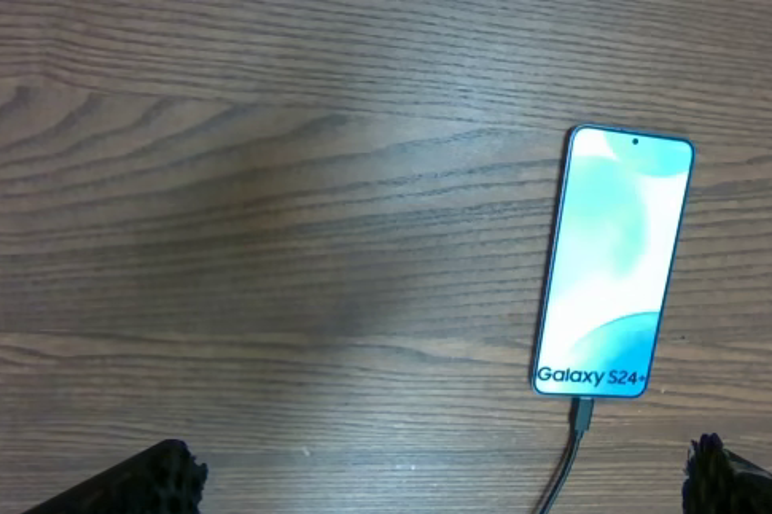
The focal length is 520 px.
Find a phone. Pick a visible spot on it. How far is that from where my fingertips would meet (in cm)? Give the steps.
Where the fingertips would meet: at (443, 470), depth ≈ 9.5 cm
Phone: at (626, 180), depth ≈ 29.0 cm
Ahead = object depth − fingertip depth = 29.0 − 9.5 = 19.5 cm
Right of the fingertips ≈ 10.0 cm
Down from the fingertips ≈ -9.4 cm
Distance = √(ahead² + right² + down²) = √(19.5² + 10.0² + (-9.4)²) = 23.8 cm
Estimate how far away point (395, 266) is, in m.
0.289
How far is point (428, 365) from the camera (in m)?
0.305
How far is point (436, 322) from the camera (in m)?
0.300
